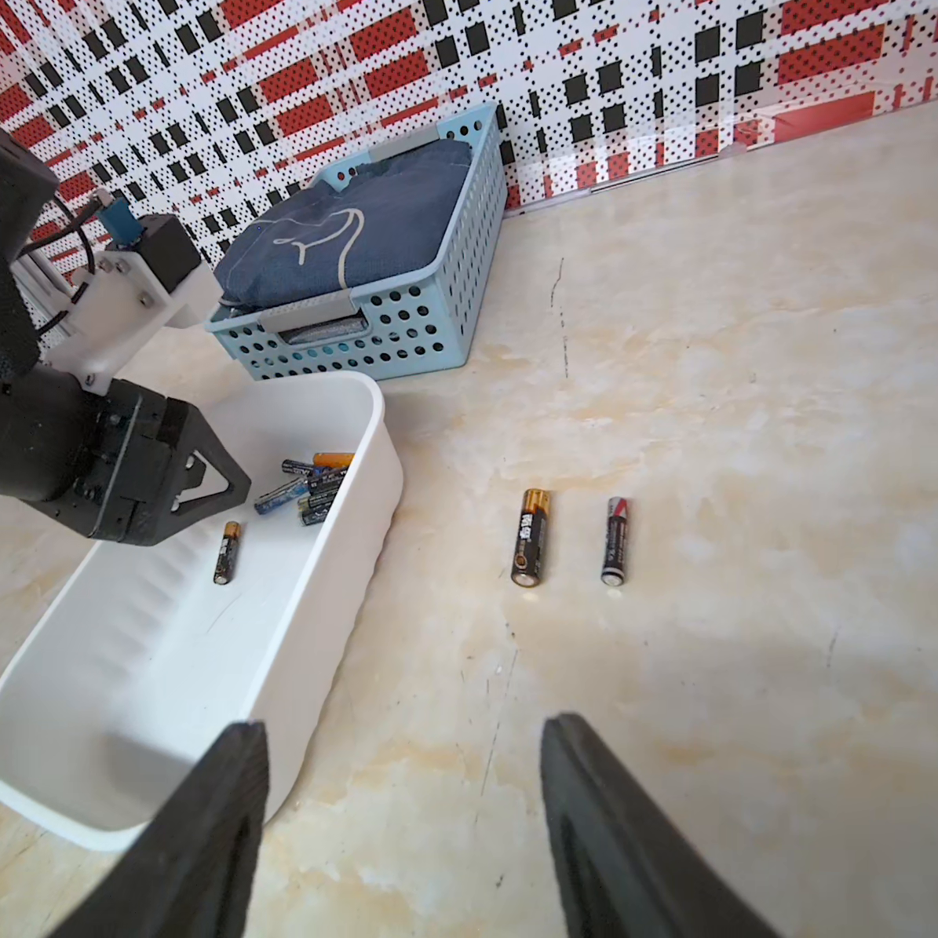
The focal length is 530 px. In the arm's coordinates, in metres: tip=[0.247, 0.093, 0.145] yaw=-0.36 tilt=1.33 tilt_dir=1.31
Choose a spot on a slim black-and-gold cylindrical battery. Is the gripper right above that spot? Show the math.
Slim black-and-gold cylindrical battery: pixel (536, 501)
Going straight down, the gripper lands at: (548, 922)
Error right in the image ≈ 0.030 m (as if seen from straight overhead; perspective puts the point's pixel left of the landing spot)
Error up in the image ≈ 0.159 m
Image right, in the arm's axes = (cos(yaw), sin(yaw)) = (cos(-0.36), sin(-0.36)) = (0.936, -0.352)
Image up, in the arm's axes = (-sin(yaw), cos(yaw)) = (0.352, 0.936)
Move = error right × image right + error up × image up = 0.030 × (0.936, -0.352) + 0.159 × (0.352, 0.936) = (0.084, 0.138) m
Target = tip + move = (0.247, 0.093) + (0.084, 0.138) = (0.331, 0.231) m
Length of the move = √(0.084² + 0.138²) = 0.162 m
Lined up (within 0.02 m)? 0.162 ≥ 0.02, so no
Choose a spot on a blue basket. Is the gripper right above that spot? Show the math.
Blue basket: pixel (400, 327)
Going straight down, the gripper lands at: (548, 922)
Error right in the image ≈ -0.032 m
Error up in the image ≈ 0.310 m
Image right, in the arm's axes = (cos(yaw), sin(yaw)) = (cos(-0.36), sin(-0.36)) = (0.936, -0.352)
Image up, in the arm's axes = (-sin(yaw), cos(yaw)) = (0.352, 0.936)
Move = error right × image right + error up × image up = -0.032 × (0.936, -0.352) + 0.310 × (0.352, 0.936) = (0.079, 0.301) m
Target = tip + move = (0.247, 0.093) + (0.079, 0.301) = (0.326, 0.394) m
Length of the move = √(0.079² + 0.301²) = 0.311 m
Lined up (within 0.02 m)? 0.311 ≥ 0.02, so no
